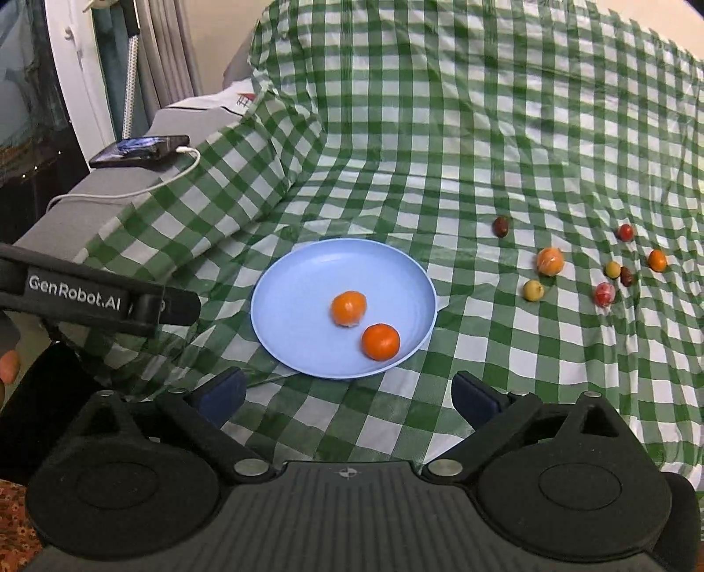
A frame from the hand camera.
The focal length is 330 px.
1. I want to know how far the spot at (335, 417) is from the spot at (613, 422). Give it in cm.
around 24.6 centimetres
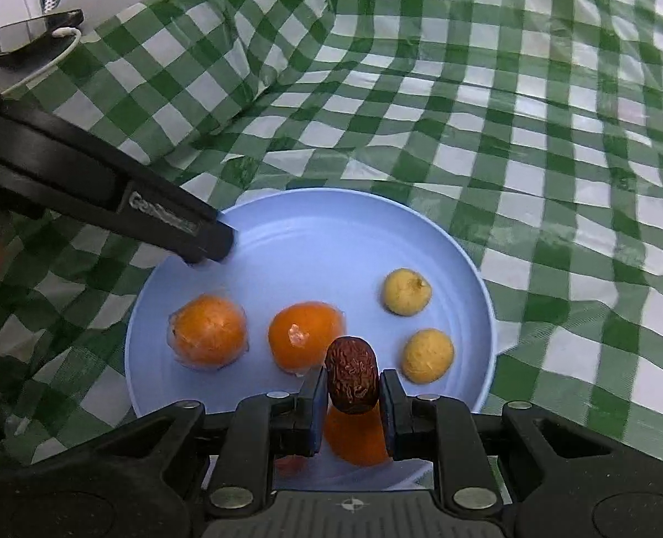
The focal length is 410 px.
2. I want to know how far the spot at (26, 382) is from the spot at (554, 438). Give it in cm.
around 26.6 centimetres
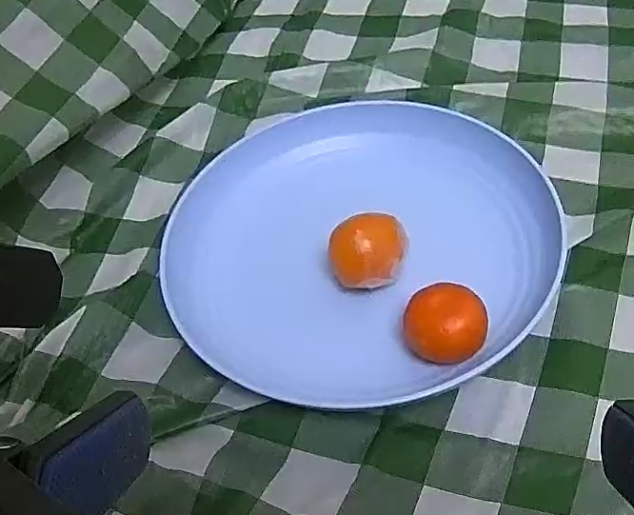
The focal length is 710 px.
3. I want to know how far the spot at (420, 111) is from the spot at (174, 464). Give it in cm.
around 23.6 centimetres
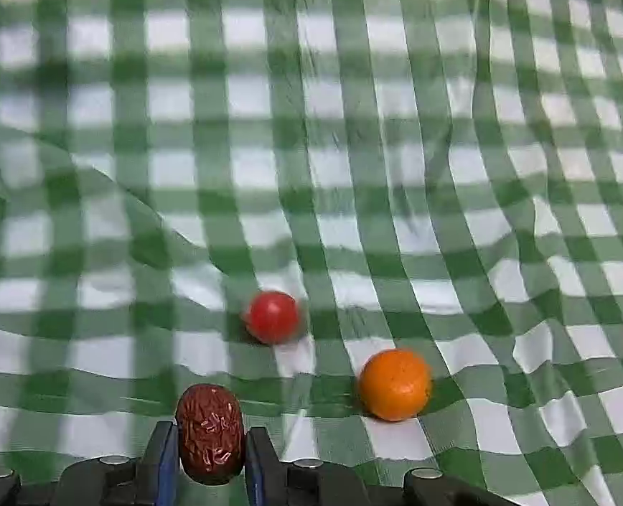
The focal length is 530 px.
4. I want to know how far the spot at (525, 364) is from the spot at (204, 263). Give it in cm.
around 21.4 centimetres
